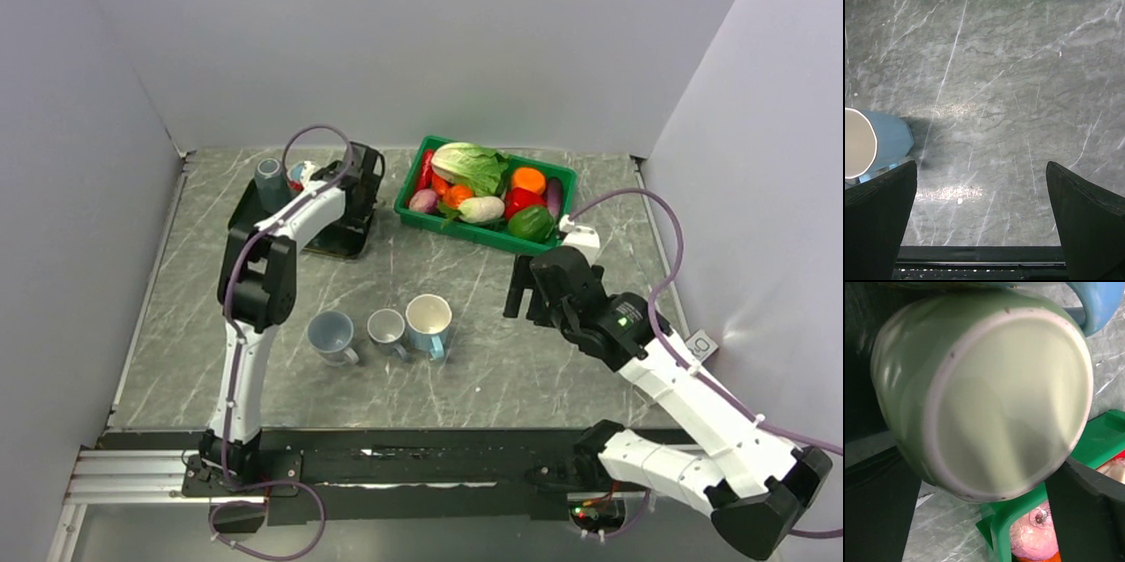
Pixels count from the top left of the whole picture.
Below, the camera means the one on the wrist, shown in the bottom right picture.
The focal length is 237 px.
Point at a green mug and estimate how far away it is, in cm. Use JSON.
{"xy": [999, 399], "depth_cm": 7.9}
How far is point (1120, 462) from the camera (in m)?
0.27
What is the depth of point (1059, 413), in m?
0.09
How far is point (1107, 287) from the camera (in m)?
0.08
